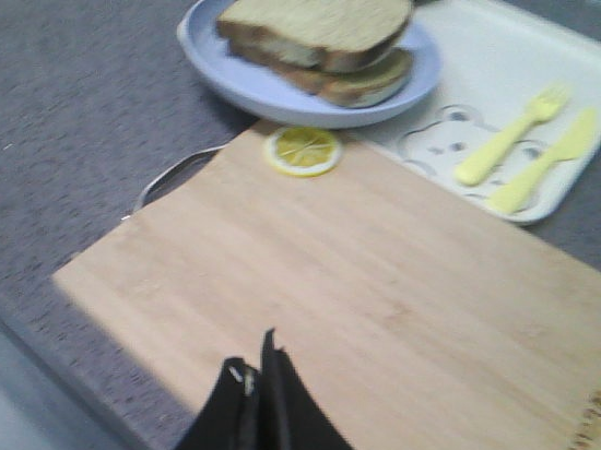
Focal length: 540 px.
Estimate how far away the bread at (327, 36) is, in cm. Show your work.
Physical size ≈ 14.8 cm
Edges: (220, 36), (400, 36)
Size in pixels = 400 - 220 = 180 px
Distance = focal length * physical size / size in pixels = 540 * 14.8 / 180 = 44.4 cm
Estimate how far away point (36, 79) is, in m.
0.497
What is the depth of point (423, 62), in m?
0.487
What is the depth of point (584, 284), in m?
0.353
